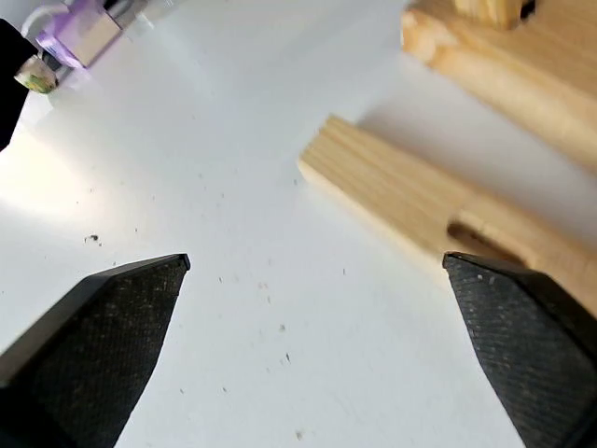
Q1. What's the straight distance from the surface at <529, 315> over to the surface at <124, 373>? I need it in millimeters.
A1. 92

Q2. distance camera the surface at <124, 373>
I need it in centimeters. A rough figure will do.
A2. 7

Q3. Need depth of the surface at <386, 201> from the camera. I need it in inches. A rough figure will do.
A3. 6

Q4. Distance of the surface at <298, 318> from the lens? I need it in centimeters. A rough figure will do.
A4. 16

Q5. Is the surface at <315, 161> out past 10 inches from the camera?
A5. no

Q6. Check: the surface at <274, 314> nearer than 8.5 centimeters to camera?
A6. no

